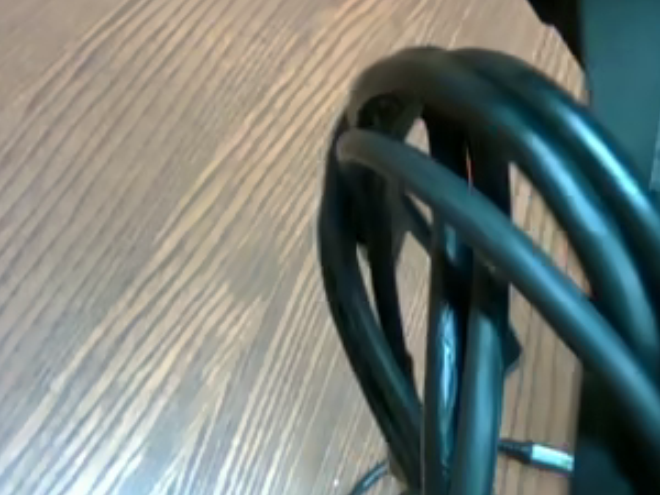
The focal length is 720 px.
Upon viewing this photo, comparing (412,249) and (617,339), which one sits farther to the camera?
(412,249)

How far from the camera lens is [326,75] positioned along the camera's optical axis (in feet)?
1.690

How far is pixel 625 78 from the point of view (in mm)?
74

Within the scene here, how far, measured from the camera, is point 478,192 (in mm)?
76

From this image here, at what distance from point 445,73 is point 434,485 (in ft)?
0.150

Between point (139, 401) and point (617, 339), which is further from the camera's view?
point (139, 401)

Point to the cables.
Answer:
(458,243)

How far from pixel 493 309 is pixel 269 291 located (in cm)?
32.8

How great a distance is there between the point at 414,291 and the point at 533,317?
0.071m

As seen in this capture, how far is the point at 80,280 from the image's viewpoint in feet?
1.306

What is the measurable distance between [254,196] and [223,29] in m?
0.158

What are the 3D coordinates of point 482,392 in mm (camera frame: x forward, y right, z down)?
(78, 17, 16)

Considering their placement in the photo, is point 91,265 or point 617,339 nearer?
point 617,339

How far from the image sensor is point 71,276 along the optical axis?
0.400 meters

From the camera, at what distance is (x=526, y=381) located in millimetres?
375

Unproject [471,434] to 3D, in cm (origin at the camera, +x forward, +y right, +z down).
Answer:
(7.7, 1.6, 2.1)

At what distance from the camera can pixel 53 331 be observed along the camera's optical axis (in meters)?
0.379

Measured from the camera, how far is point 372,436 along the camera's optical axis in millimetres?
352
